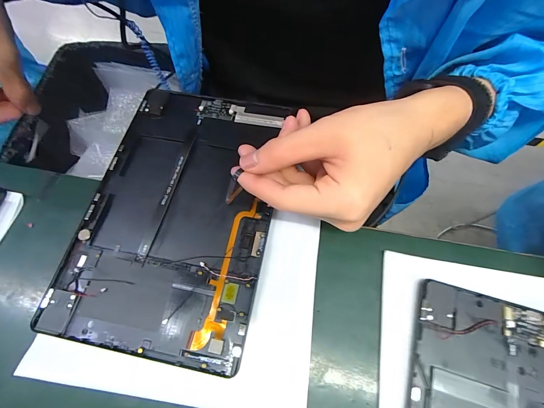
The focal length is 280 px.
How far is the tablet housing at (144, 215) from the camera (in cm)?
24.2
